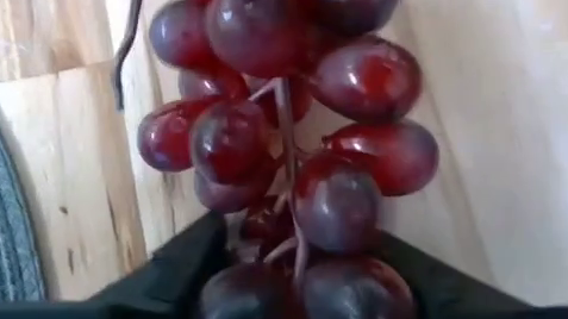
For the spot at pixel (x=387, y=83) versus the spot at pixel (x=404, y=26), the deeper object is the spot at pixel (x=404, y=26).
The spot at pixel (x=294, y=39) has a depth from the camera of 3 inches.
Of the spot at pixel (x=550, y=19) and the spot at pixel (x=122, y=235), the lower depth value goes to the spot at pixel (x=122, y=235).
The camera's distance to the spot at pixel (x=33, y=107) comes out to 4 inches.
